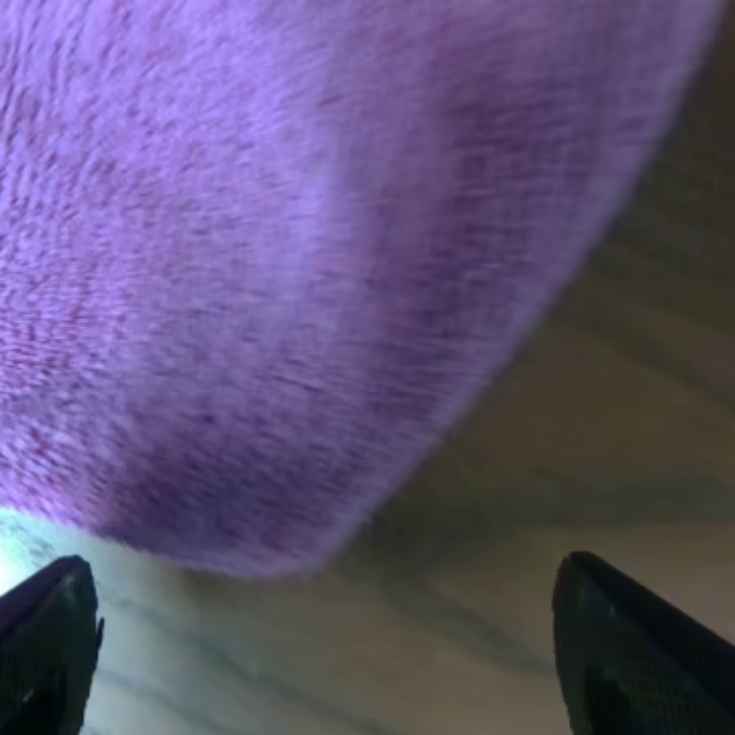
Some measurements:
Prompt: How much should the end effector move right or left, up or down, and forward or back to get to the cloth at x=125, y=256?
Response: 3.5 centimetres left, then 3.9 centimetres up, then 4.5 centimetres forward

